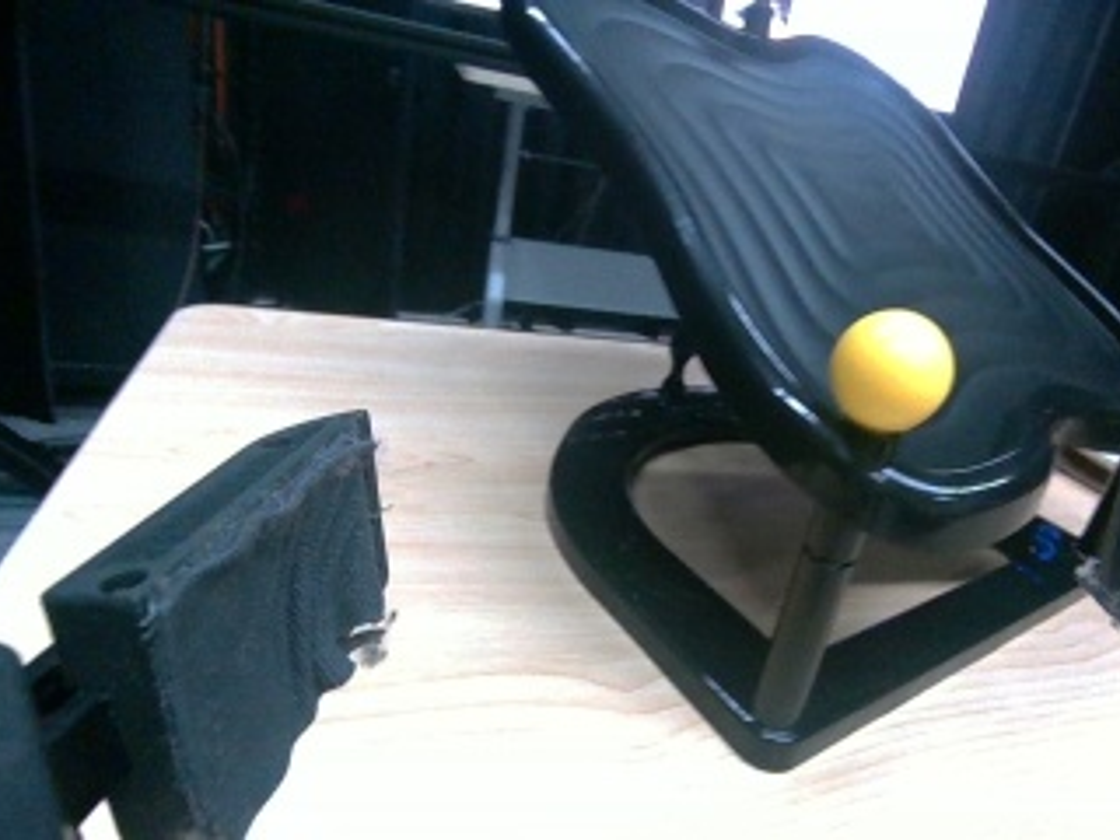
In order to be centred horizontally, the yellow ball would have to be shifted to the left.
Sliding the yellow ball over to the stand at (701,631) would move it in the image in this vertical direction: down.
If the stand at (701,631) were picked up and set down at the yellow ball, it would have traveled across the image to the right.
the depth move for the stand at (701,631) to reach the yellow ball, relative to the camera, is closer
